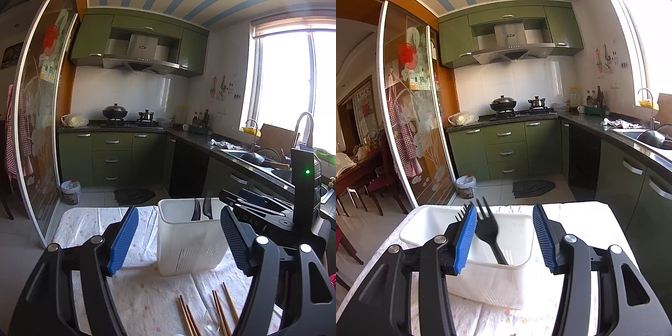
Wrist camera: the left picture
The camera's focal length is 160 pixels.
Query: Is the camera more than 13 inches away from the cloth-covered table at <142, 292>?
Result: no
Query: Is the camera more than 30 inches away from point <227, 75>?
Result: yes
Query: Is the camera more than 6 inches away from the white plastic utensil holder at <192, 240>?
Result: yes
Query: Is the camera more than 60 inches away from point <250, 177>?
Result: no
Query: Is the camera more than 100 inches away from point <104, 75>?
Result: no
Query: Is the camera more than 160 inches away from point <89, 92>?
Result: no
